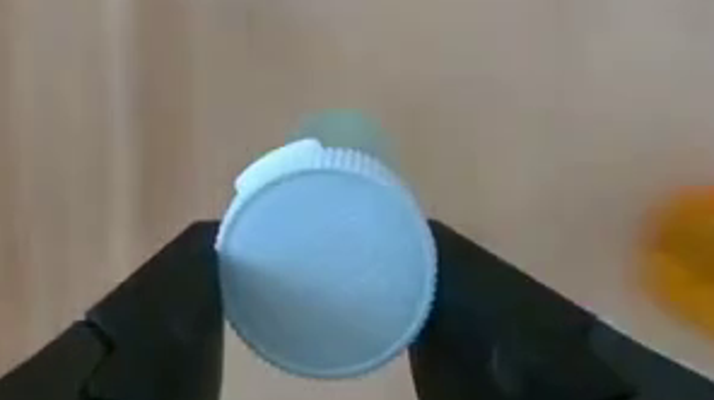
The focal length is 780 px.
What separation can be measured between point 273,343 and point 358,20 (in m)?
0.11

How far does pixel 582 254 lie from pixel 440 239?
0.12 metres

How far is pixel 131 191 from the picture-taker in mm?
185

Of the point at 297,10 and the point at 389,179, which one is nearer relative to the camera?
the point at 389,179

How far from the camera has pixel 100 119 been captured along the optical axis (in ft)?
0.59

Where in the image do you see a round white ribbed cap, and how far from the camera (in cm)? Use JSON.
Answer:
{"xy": [324, 263], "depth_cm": 9.0}

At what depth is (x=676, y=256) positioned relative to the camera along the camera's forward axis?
20.2 centimetres

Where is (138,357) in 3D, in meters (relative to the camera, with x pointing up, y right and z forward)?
(-0.013, -0.019, 0.066)

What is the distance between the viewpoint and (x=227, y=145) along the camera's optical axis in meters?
0.19

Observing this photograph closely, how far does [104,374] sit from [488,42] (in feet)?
0.50

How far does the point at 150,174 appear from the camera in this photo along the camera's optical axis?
7.29 inches

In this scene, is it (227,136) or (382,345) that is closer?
(382,345)

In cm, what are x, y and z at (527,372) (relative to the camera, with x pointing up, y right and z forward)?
(-1.5, 1.4, 7.1)

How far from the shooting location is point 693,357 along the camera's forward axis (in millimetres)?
225

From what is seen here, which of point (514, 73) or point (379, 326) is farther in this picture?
point (514, 73)

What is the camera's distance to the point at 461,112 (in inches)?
7.80

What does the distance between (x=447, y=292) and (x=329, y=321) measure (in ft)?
0.05

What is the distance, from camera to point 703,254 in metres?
0.19
